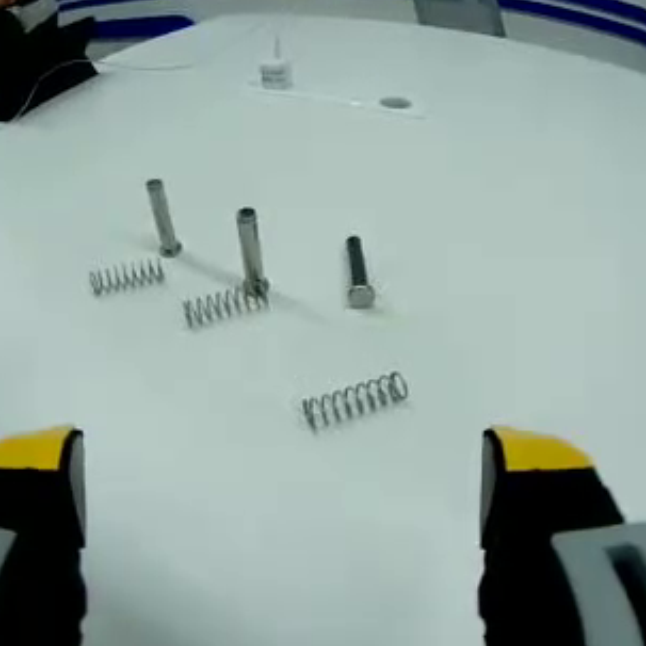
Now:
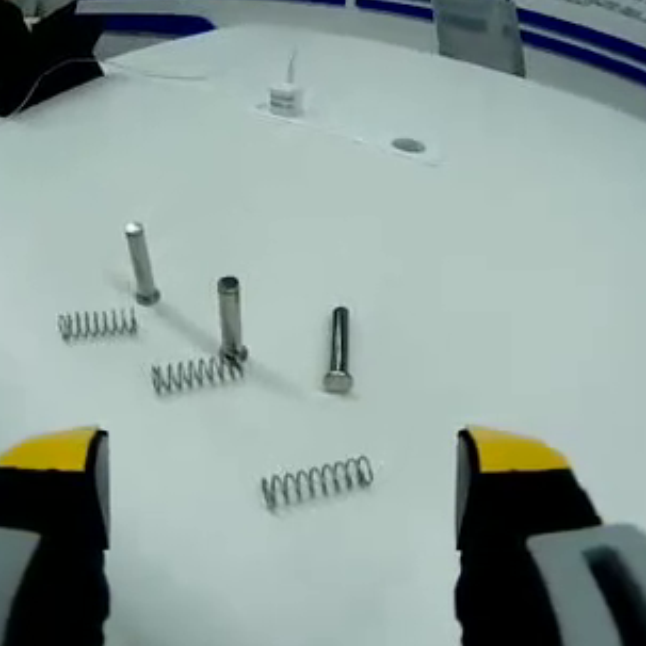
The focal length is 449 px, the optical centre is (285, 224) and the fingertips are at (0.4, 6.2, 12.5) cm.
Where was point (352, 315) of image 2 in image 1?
[364, 243]
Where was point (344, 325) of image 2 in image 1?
[358, 252]
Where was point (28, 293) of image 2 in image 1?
[53, 261]
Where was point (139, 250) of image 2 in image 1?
[160, 202]
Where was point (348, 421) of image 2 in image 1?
[376, 337]
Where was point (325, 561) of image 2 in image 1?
[368, 471]
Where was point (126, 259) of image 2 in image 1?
[148, 213]
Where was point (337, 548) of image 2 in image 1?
[379, 458]
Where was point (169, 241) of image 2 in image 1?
[184, 202]
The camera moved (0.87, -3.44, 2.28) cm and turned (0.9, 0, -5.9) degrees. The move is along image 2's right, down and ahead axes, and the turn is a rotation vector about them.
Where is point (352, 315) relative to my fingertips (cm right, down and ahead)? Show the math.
Same point in image 1: (364, 243)
Lens distortion: small
Corrected for the turn = (364, 243) rotated by (-0.9, 0, 5.9) degrees = (361, 258)
Disparity in y = 258 - 315 = -57 px
Pixels from centre = 258 - 224 = 34 px
Depth = (focal length * move down - pixels from centre * move ahead) / disparity = (449 * (-3.44) - 34 * 2.28) / (-57) = (-1544.56 - 77.52) / (-57) = -1622.08 / (-57) = 28.5 cm
Right of the camera ≈ 4.3 cm
Down from the camera ≈ 5.9 cm
Offset = (right, down, depth) - fingertips = (4.3, 5.9, 28.5) - (0.4, 6.2, 12.5) = (3.9, -0.3, 16.0) cm
Between the fingers? no
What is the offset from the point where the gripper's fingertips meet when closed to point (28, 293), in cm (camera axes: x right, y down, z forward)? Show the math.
Same point in image 1: (53, 261)
Lens distortion: too large to triangulate
Depth ≈ 29.2 cm
Right of the camera ≈ -19.0 cm
Down from the camera ≈ 5.1 cm
Offset = (right, down, depth) - fingertips = (-19.0, 5.1, 29.2) - (0.4, 6.2, 12.5) = (-19.4, -1.1, 16.7) cm
Between the fingers? no
